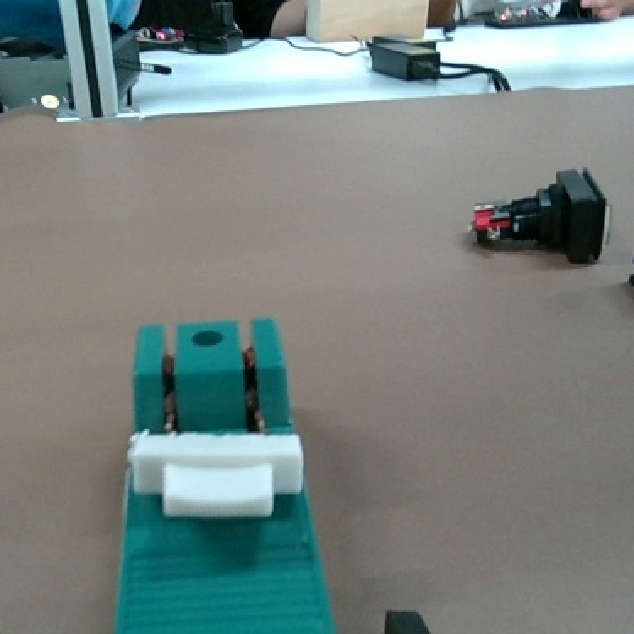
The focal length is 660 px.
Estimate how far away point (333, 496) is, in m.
0.197
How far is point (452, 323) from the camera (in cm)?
28.2
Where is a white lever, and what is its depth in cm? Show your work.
Location: (213, 474)
Endpoints: (132, 475), (301, 475)
Size in pixels = 301 - 132 = 169 px
True size ≈ 3.7 cm
Depth = focal length * true size / size in pixels = 660 * 3.7 / 169 = 14.4 cm
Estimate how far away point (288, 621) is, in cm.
12.6
